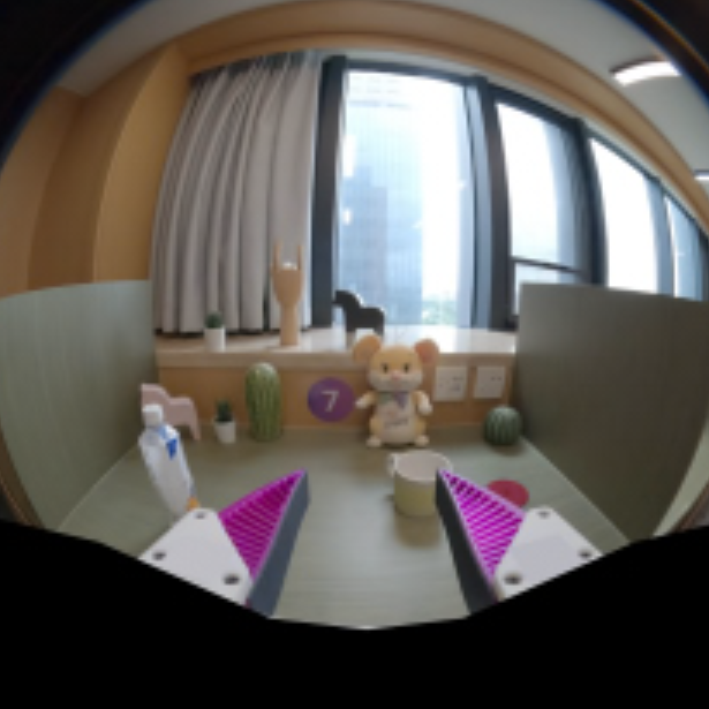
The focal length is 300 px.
### How far into the scene is pixel 458,274, counting from the camera?
A: 263.9 centimeters
B: 513.0 centimeters
C: 997.3 centimeters
D: 135.7 centimeters
D: 135.7 centimeters

### Say how far pixel 420,108 is from pixel 250,143.
A: 89.8 centimeters
B: 173.6 centimeters
C: 46.4 centimeters
A: 89.8 centimeters

### Find the distance between pixel 523,444 and pixel 458,274.
A: 422.8 centimeters
B: 199.2 centimeters
C: 93.8 centimeters
C: 93.8 centimeters

### Guess how far pixel 523,444 is from the lens.
A: 21.2 centimeters
B: 64.6 centimeters
C: 37.0 centimeters
D: 113.0 centimeters
B: 64.6 centimeters

